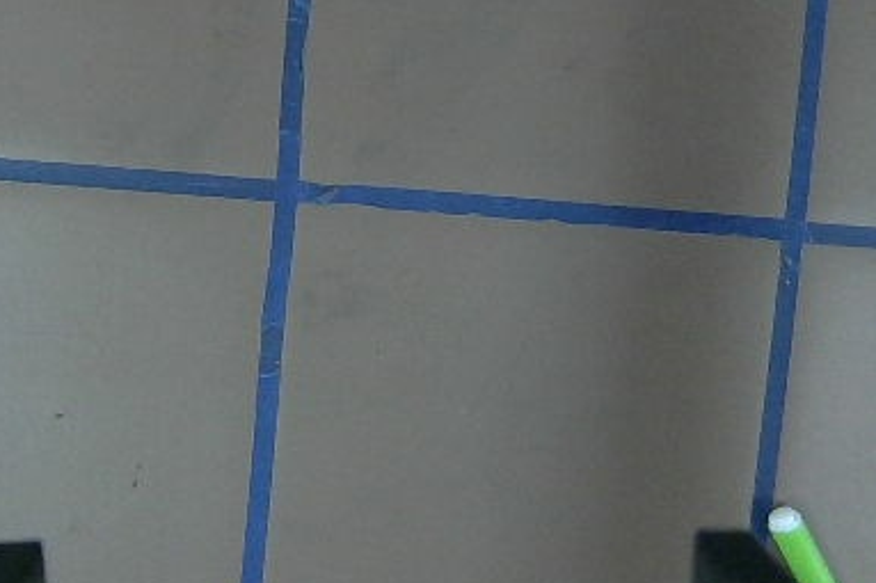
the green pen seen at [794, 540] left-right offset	Right: 23 cm.
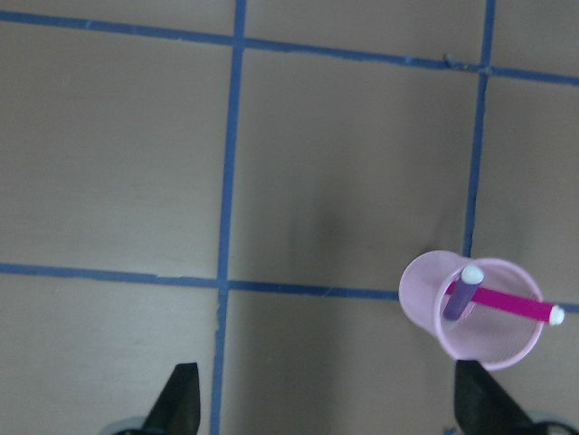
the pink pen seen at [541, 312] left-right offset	Right: 17 cm.
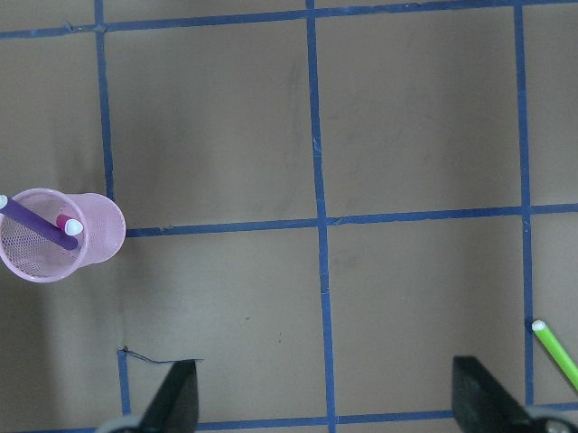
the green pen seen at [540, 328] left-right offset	Right: 28 cm.
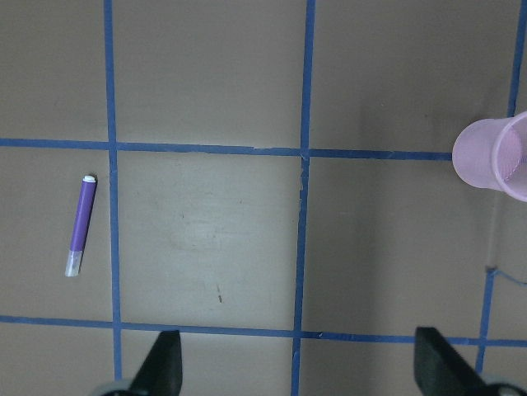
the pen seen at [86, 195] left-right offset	Left: 24 cm.
